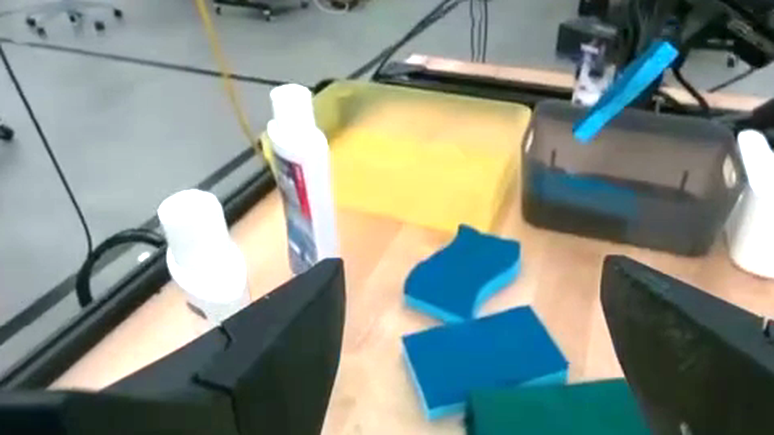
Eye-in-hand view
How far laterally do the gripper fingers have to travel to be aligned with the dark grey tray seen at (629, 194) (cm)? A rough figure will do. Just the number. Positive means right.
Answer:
+17
